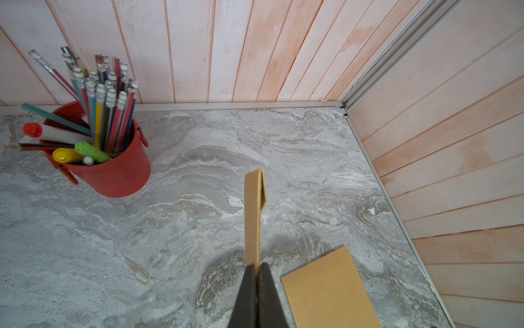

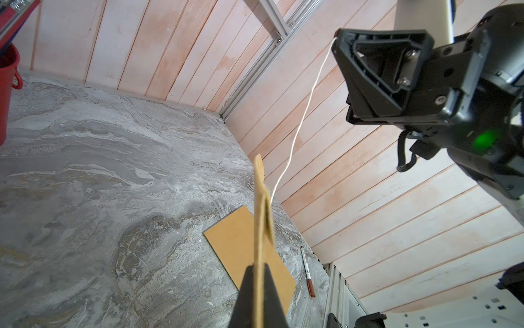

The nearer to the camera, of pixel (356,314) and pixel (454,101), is pixel (454,101).
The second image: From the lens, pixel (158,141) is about 16.9 in away.
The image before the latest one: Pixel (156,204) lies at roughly 12.7 in from the camera.
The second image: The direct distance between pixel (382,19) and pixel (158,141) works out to 28.8 in.
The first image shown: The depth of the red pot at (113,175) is 9.7 in.
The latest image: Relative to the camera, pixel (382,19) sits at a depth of 22.2 in.
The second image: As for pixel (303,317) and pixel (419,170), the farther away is pixel (419,170).
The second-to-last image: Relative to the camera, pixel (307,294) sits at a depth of 13.3 in.
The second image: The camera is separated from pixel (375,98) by 6.2 in.
